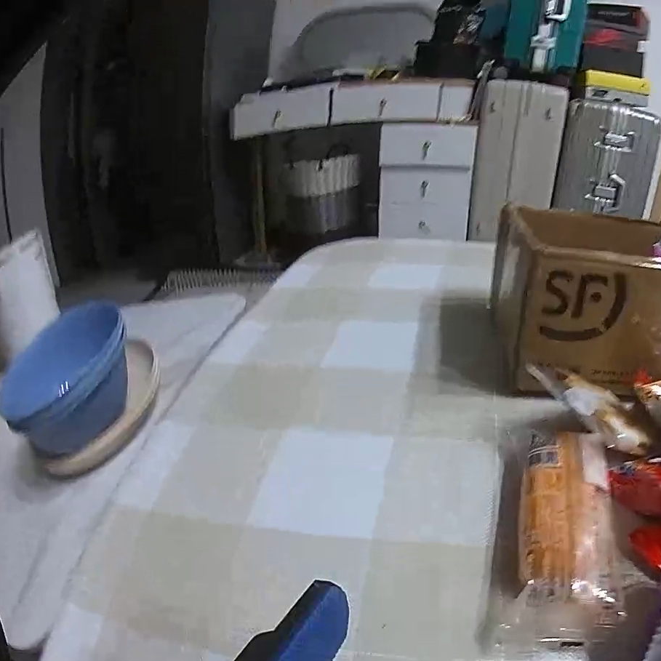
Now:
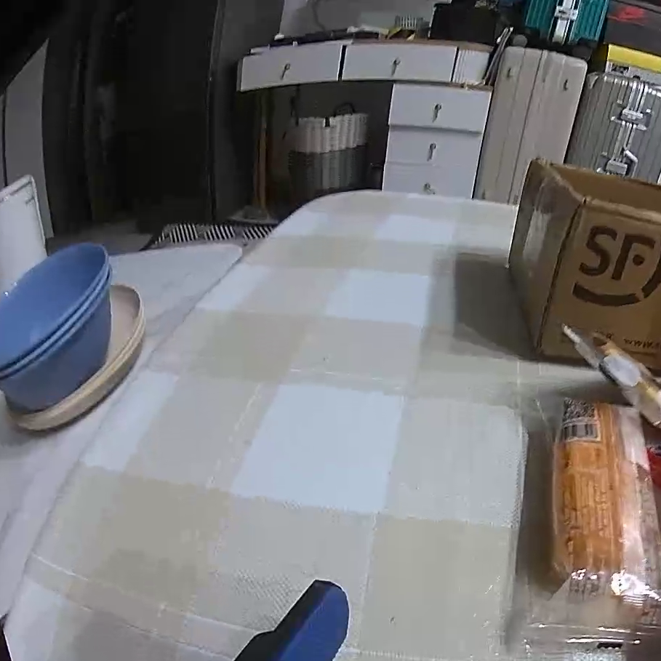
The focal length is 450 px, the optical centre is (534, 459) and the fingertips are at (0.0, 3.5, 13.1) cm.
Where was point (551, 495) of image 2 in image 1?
[519, 515]
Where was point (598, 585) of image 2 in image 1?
[554, 590]
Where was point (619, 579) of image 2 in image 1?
[573, 586]
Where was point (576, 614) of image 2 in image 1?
[536, 616]
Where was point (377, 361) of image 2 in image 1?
[370, 404]
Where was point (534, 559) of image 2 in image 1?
[506, 572]
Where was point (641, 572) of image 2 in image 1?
[593, 579]
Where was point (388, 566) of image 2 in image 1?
[380, 583]
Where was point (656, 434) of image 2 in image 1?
[617, 455]
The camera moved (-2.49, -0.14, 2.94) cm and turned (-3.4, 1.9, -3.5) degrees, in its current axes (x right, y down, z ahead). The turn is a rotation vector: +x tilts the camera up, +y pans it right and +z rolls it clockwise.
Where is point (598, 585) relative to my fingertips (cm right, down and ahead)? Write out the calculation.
Match in image 1: (554, 590)
Lens distortion: small
Without the rotation = (554, 590) rotated by (3.4, -1.9, 3.5) degrees = (532, 562)
Shift in x = 532 - 598 = -66 px
Pixels from centre = 532 - 534 = -2 px
Depth = (focal length * move right - pixels from centre * move ahead) / shift = (450 * (-2.49) - (-2) * 2.94) / (-66) = (-1120.5 - (-5.88)) / (-66) = -1114.62 / (-66) = 16.9 cm
Right of the camera ≈ 2.5 cm
Down from the camera ≈ 4.9 cm
Offset = (right, down, depth) - fingertips = (2.5, 4.9, 16.9) - (0.0, 3.5, 13.1) = (2.5, 1.4, 3.8) cm
Between the fingers? no
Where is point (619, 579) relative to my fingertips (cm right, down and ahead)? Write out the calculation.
Match in image 1: (573, 586)
Lens distortion: small
Without the rotation = (573, 586) rotated by (3.4, -1.9, 3.5) degrees = (551, 559)
Shift in x = 551 - 619 = -68 px
Pixels from centre = 551 - 534 = 17 px
Depth = (focal length * move right - pixels from centre * move ahead) / shift = (450 * (-2.49) - 17 * 2.94) / (-68) = (-1120.5 - 49.98) / (-68) = -1170.48 / (-68) = 17.2 cm
Right of the camera ≈ 3.4 cm
Down from the camera ≈ 4.8 cm
Offset = (right, down, depth) - fingertips = (3.4, 4.8, 17.2) - (0.0, 3.5, 13.1) = (3.4, 1.3, 4.1) cm
Between the fingers? no
